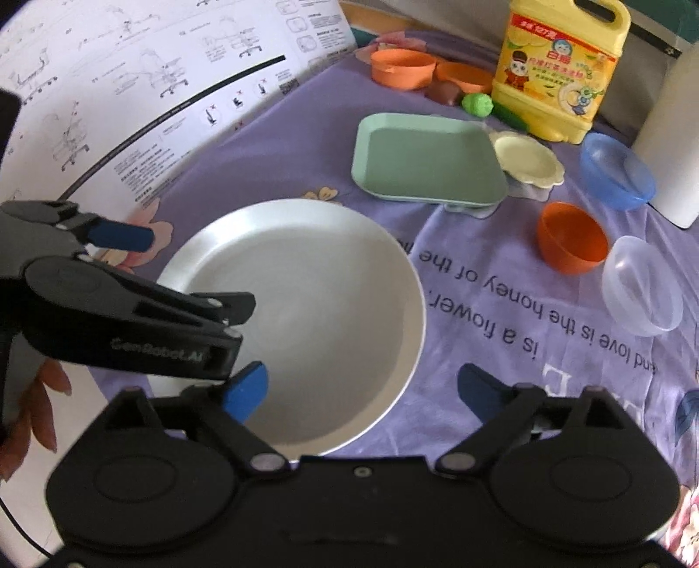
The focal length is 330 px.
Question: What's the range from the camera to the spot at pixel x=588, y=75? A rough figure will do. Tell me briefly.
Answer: Somewhere near 26 cm.

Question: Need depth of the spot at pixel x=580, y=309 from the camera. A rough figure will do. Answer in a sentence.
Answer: The spot at pixel x=580, y=309 sits about 22 cm away.

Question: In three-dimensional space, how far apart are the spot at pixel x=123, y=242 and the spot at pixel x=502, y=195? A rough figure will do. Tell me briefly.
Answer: Around 31 cm, point to point.

